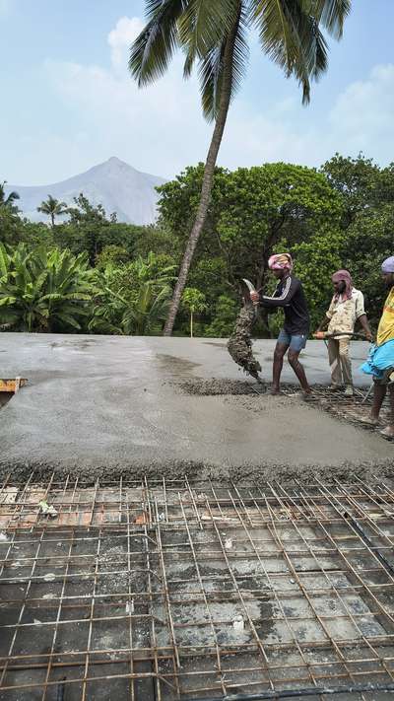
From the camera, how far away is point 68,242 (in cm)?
3077

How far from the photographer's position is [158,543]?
7.00 feet

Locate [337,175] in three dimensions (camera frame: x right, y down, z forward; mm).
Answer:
(4823, -5991, 16047)

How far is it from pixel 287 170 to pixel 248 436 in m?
13.6

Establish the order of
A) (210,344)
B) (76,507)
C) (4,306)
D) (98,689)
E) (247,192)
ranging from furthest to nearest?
(247,192)
(4,306)
(210,344)
(76,507)
(98,689)

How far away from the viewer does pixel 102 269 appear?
18.7 meters

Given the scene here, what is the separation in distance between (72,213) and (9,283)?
2531cm

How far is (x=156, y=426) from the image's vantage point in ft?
12.0

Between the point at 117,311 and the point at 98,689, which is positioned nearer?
the point at 98,689

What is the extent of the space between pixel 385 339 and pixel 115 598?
2926mm

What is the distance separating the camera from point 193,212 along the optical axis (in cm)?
1575

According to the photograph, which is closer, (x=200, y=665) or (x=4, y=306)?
(x=200, y=665)

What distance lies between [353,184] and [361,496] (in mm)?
15462

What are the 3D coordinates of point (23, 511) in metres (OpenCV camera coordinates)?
(-0.88, 0.81, 2.36)

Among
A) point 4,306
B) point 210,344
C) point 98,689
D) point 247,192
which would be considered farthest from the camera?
point 247,192

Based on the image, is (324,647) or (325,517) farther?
(325,517)

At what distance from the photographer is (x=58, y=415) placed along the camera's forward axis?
3789 mm

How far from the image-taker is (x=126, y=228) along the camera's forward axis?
32.1 meters

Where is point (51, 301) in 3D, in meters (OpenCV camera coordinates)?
(-3.81, -1.29, 12.23)

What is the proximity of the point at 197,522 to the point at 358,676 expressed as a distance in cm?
100

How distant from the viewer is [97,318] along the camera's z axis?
13.1 m

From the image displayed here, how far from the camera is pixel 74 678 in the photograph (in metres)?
1.46

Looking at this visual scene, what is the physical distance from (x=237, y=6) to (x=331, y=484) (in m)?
12.5
